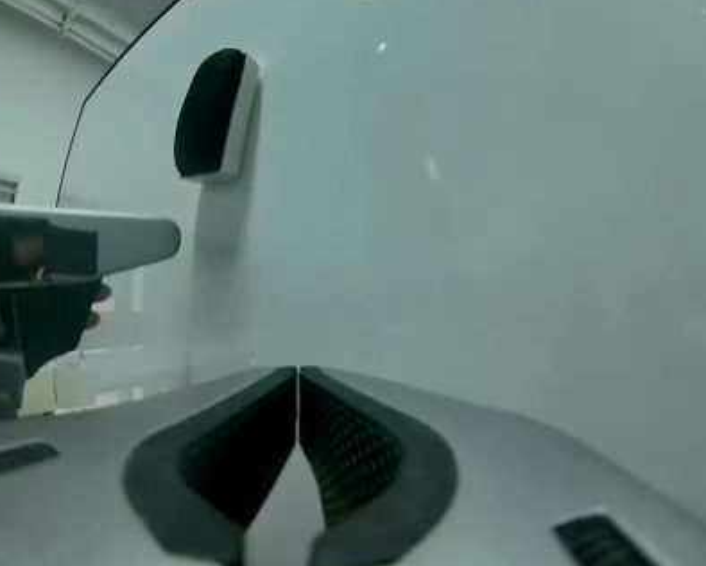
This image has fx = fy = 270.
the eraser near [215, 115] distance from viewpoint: 143 mm
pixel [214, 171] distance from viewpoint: 154 mm
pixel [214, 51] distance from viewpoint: 199 mm
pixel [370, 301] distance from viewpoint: 140 mm
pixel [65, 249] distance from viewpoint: 73 mm
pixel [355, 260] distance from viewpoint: 143 mm
